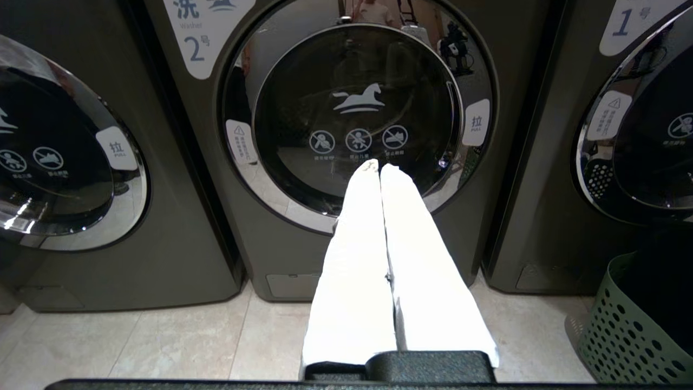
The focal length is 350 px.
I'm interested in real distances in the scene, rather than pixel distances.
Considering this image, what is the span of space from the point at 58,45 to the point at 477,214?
913 millimetres

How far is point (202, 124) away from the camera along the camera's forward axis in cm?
70.7

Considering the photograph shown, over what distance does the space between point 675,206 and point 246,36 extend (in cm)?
97.7

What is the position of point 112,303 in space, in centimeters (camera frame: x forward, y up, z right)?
(106.7, -31.7, -71.2)

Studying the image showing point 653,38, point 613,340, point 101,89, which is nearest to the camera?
point 653,38

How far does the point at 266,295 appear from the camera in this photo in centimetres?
106.8

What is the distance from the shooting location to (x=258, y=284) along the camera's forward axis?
1.038m

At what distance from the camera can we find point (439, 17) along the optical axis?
582mm

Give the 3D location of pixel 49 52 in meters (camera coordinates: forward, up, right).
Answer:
(0.609, 0.253, -0.515)

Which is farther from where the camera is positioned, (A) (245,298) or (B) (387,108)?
(A) (245,298)

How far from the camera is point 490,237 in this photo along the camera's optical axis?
40.17 inches

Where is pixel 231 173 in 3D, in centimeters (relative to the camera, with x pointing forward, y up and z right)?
(77.3, 5.7, -25.1)

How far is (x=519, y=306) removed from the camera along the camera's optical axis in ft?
3.400

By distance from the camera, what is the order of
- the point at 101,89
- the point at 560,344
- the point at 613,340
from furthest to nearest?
1. the point at 560,344
2. the point at 613,340
3. the point at 101,89

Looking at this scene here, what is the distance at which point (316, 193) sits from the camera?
32.08 inches

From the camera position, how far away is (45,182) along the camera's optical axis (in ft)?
2.586

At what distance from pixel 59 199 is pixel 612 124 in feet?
3.965

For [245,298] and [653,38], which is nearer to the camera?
[653,38]

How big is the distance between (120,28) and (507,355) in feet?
3.687

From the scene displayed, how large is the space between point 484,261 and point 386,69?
0.719 meters

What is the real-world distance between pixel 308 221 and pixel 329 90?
320 millimetres

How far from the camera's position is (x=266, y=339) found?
1008 millimetres

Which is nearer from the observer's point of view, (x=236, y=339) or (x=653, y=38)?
(x=653, y=38)
